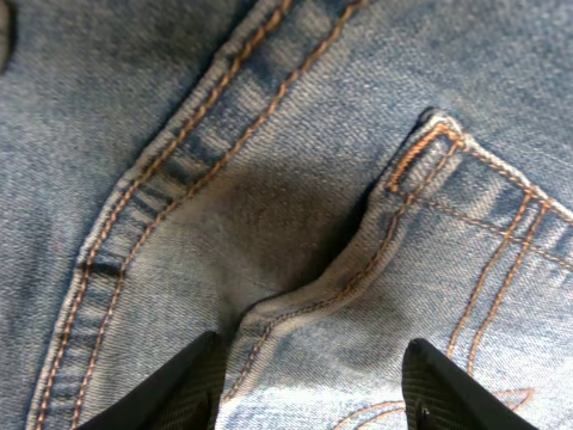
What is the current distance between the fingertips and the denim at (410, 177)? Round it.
2 inches from the fingertips.
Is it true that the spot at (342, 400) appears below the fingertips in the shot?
Yes.
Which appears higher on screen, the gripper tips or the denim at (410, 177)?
In the photo, the denim at (410, 177) appears higher than the gripper tips.
